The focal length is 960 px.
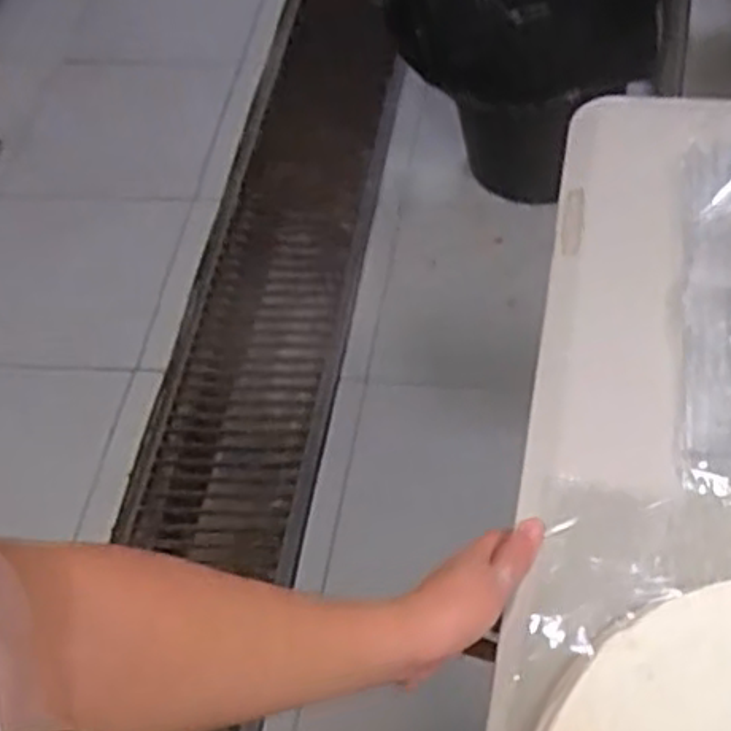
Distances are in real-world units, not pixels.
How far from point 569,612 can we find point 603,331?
22.1 cm

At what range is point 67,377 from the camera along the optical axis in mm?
1998

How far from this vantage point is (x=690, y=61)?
157.9 centimetres

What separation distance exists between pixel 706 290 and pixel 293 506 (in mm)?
1051

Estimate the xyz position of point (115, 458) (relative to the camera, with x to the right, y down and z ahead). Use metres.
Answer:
(-0.440, 0.179, 1.846)

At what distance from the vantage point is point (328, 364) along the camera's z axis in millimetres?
1806

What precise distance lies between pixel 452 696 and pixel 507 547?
738 millimetres

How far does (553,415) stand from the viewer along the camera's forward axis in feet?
2.146

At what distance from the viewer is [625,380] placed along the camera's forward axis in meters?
0.659

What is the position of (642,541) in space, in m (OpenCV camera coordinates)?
(0.177, 0.112, 0.584)

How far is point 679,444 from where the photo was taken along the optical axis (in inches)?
24.53

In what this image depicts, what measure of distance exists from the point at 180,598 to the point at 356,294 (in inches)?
56.53

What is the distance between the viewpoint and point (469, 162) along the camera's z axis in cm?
188.8

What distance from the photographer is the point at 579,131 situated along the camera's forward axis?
85.5 cm

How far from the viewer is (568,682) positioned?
1.725 feet

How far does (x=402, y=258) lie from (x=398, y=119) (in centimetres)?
24.7

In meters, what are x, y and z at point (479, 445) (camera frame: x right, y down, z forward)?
(0.190, 0.134, 1.562)

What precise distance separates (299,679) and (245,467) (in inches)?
48.68
